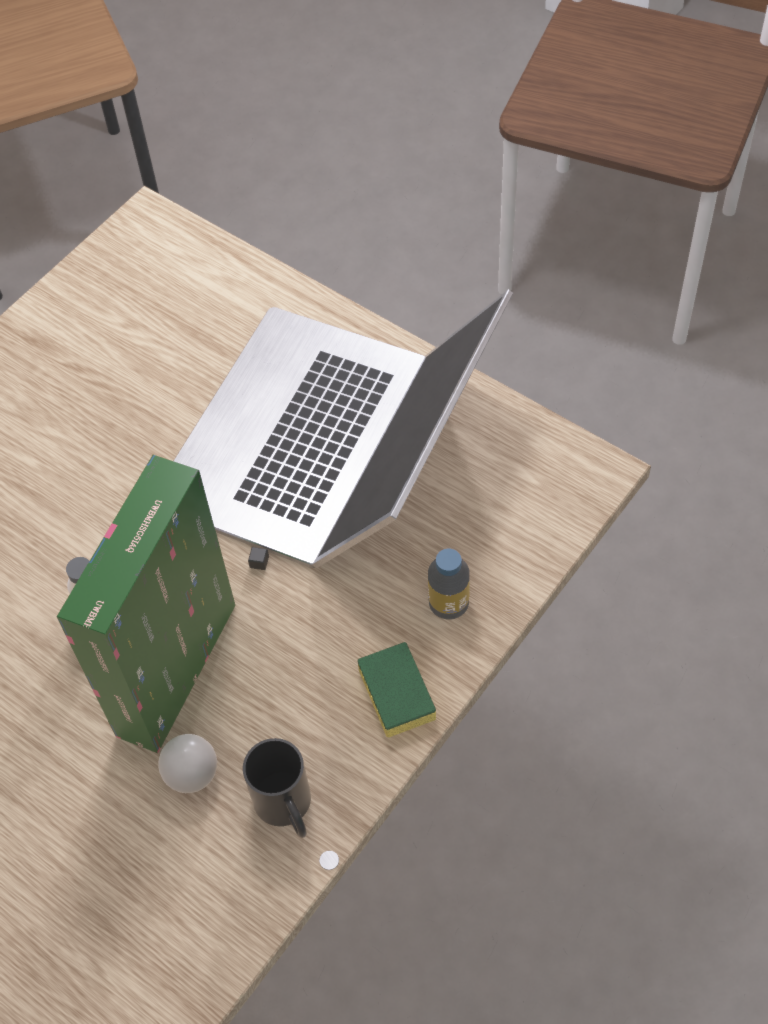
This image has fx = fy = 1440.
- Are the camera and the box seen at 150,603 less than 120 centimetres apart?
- no
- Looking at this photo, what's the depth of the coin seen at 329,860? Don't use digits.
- one hundred sixty-two centimetres
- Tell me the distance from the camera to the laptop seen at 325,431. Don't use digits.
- one hundred ninety-two centimetres
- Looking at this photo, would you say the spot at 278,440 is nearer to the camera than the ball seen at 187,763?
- no
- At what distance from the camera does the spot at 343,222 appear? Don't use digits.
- three hundred eighteen centimetres
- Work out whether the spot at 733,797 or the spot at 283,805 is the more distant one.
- the spot at 733,797
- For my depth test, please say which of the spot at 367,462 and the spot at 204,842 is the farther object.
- the spot at 367,462
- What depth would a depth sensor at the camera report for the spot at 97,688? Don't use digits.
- one hundred fifty-nine centimetres
